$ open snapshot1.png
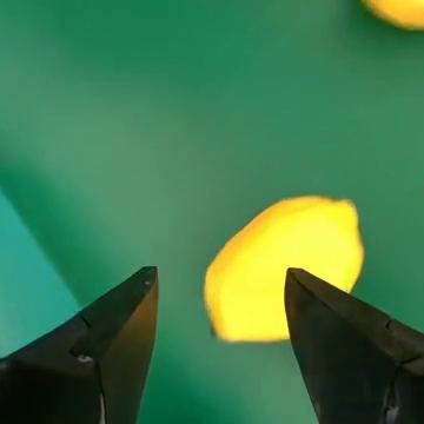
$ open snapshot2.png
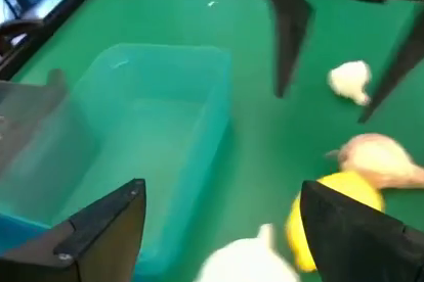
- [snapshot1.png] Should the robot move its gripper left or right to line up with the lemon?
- Right.
